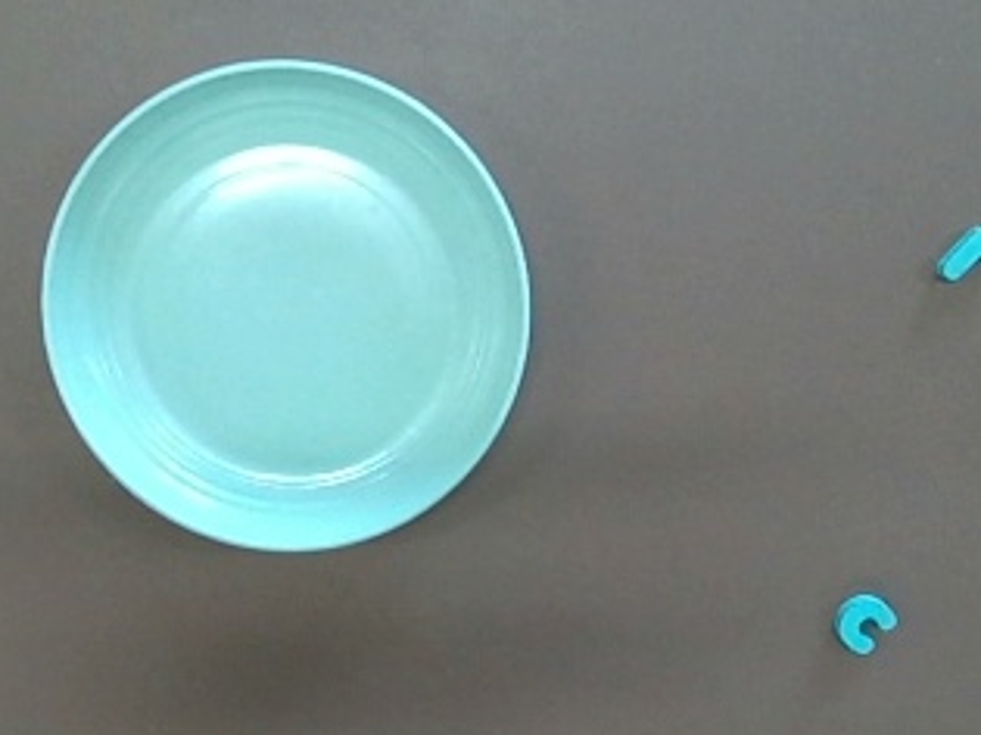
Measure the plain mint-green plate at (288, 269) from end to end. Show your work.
Physical size: about 19.6 cm
Opposite edges: (286, 63), (286, 549)
Size in pixels = 549 - 63 = 486 px
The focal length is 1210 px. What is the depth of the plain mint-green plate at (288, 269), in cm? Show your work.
Depth = focal length * physical size / size in pixels = 1210 * 19.6 / 486 = 48.8 cm
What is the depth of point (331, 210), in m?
0.497
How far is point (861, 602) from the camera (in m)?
0.532
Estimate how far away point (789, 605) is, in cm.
53.7
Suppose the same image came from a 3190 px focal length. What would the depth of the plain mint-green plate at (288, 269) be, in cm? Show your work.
Depth = focal length * physical size / size in pixels = 3190 * 19.6 / 486 = 128.7 cm
